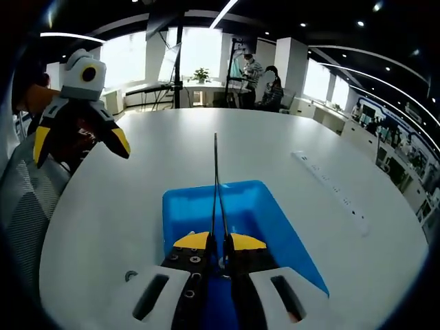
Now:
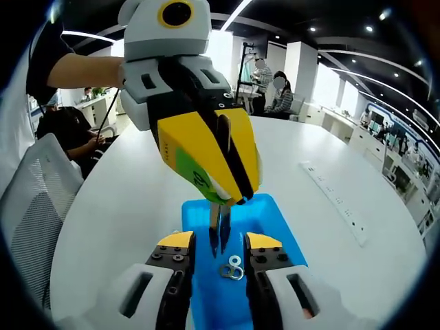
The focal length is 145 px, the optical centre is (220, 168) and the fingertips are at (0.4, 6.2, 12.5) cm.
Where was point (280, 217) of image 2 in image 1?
[274, 205]
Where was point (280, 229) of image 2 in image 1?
[275, 218]
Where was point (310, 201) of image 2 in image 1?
[306, 190]
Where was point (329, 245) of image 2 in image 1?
[330, 234]
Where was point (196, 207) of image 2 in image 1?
[179, 196]
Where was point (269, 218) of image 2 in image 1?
[263, 207]
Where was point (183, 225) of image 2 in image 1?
[164, 216]
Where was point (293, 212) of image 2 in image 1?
[289, 201]
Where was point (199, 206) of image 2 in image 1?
[182, 196]
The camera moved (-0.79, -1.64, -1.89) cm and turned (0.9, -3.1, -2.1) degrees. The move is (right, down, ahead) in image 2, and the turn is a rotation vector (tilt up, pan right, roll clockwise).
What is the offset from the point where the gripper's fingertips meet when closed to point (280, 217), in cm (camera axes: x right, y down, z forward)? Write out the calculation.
Match in image 1: (274, 205)
Lens distortion: small
Without the rotation = (274, 205) rotated by (-0.9, 3.1, 2.1) degrees = (282, 210)
Shift in y = 210 - 217 = -7 px, too small to triangulate
Estimated depth ≈ 16.6 cm
Right of the camera ≈ 7.5 cm
Down from the camera ≈ 6.2 cm
Offset = (right, down, depth) - fingertips = (7.5, 6.2, 16.6) - (0.4, 6.2, 12.5) = (7.1, 0.0, 4.1) cm
Is that point where the fingertips would close? no
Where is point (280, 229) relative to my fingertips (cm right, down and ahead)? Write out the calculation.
Match in image 1: (275, 218)
Lens distortion: too large to triangulate
Estimated depth ≈ 16.2 cm
Right of the camera ≈ 7.5 cm
Down from the camera ≈ 7.7 cm
Offset = (right, down, depth) - fingertips = (7.5, 7.7, 16.2) - (0.4, 6.2, 12.5) = (7.1, 1.5, 3.7) cm
Is that point where the fingertips would close? no
